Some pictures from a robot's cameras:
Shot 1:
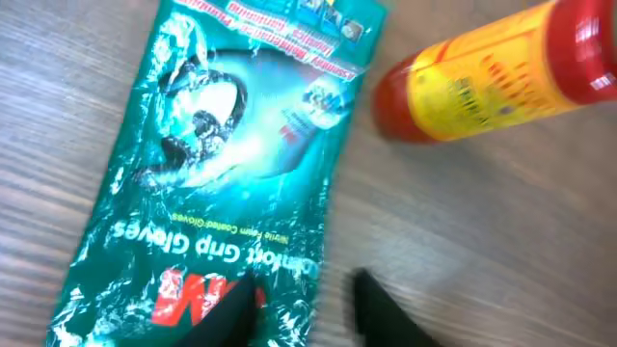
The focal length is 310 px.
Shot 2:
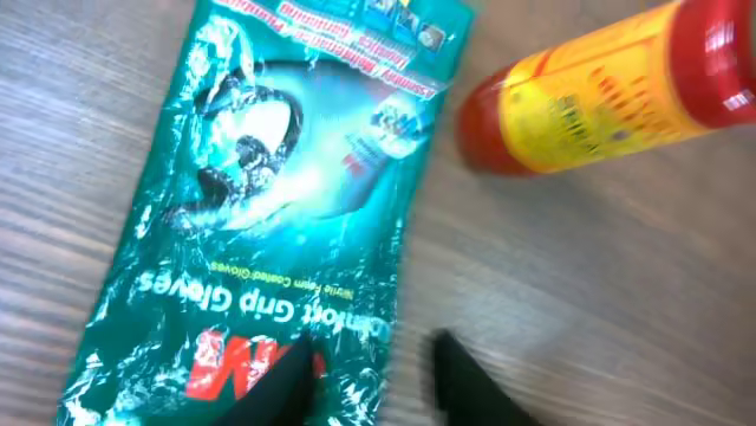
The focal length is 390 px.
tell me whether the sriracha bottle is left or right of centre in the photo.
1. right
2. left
1
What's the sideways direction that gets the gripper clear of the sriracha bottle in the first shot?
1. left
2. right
1
